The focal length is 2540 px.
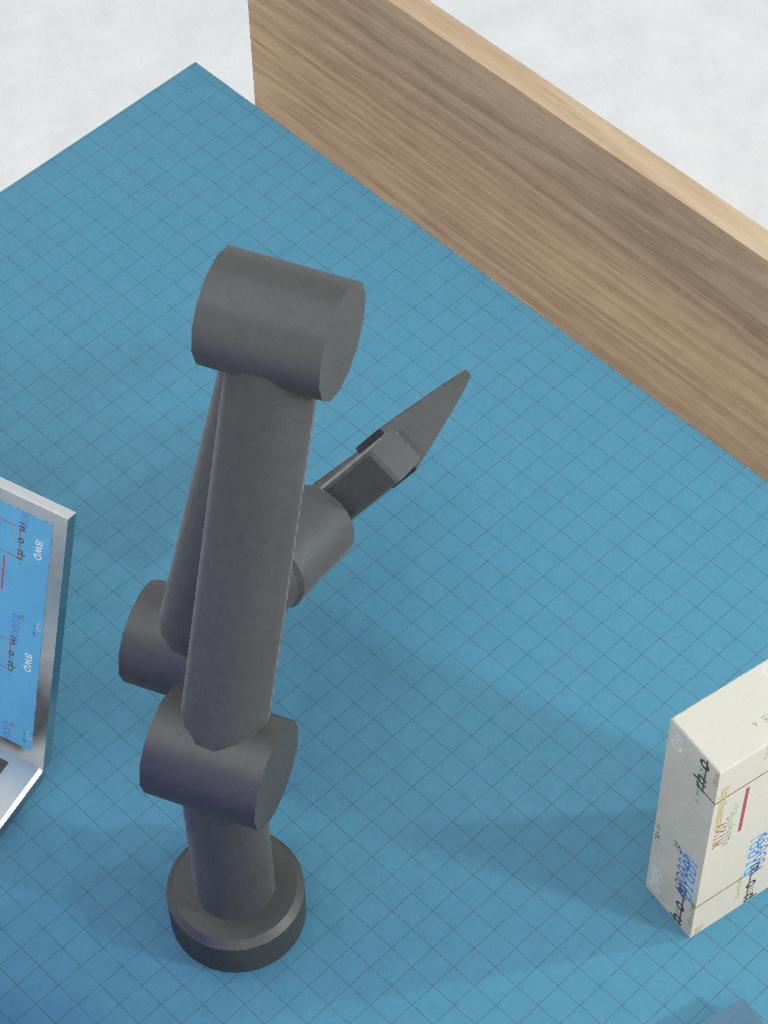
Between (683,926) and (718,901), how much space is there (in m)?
0.03

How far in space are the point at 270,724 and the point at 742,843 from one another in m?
0.28

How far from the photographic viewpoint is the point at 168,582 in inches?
52.35

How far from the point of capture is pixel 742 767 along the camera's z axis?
50.92 inches

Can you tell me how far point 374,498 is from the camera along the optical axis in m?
1.43

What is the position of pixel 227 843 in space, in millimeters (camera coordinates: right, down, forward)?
(-82, 173, 1328)

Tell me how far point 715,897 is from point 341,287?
0.45 m

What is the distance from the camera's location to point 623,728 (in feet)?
4.95

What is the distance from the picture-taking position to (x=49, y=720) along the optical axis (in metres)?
1.46

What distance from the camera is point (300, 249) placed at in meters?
1.74

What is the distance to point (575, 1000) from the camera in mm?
1405

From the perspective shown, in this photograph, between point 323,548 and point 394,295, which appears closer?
point 323,548

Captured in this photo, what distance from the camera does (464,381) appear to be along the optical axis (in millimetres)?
1525

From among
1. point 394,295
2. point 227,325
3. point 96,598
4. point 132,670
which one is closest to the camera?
point 227,325

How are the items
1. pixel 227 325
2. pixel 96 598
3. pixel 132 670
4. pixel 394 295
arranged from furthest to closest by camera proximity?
pixel 394 295 → pixel 96 598 → pixel 132 670 → pixel 227 325

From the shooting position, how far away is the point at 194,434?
5.399ft

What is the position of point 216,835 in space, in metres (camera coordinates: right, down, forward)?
(-0.087, 0.168, 1.322)

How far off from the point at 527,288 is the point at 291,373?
0.69 metres

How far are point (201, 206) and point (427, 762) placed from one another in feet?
1.56

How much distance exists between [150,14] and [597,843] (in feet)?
5.93

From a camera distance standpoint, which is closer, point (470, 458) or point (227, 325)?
point (227, 325)

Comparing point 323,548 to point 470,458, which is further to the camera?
point 470,458

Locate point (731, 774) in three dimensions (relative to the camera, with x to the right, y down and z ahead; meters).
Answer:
(0.177, 0.133, 1.291)
